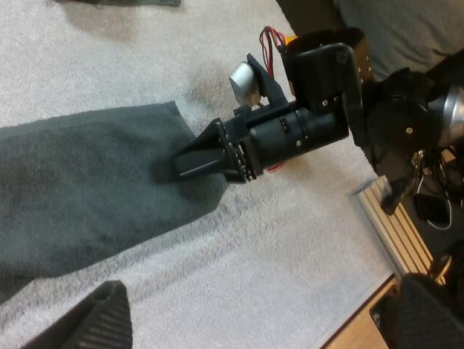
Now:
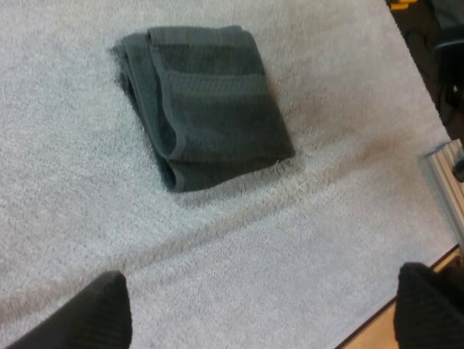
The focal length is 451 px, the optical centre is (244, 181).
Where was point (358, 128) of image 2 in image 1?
[289, 173]
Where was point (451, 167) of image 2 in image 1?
[379, 201]
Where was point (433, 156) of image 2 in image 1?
[362, 193]
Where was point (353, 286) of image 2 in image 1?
[296, 325]
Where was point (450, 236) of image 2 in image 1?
[385, 266]
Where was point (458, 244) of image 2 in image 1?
[393, 273]
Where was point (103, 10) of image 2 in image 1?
[34, 83]
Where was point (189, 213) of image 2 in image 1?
[128, 269]
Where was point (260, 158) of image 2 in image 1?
[196, 209]
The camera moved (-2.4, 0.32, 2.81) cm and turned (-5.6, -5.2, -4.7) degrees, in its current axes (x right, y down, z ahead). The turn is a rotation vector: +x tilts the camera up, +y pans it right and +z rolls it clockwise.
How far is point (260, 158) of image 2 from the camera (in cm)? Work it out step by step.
In image 1: (196, 209)
Lens distortion: small
Corrected for the turn = (196, 209) rotated by (5.6, 5.2, 4.7) degrees = (237, 163)
Parallax in x = 237 - 260 = -23 px
Pixels from centre = 237 - 244 = -7 px
Depth = (focal length * move right - pixels from centre * move ahead) / parallax = (451 * (-2.4) - (-7) * 2.81) / (-23) = (-1082.4 - (-19.67)) / (-23) = -1062.73 / (-23) = 46.2 cm
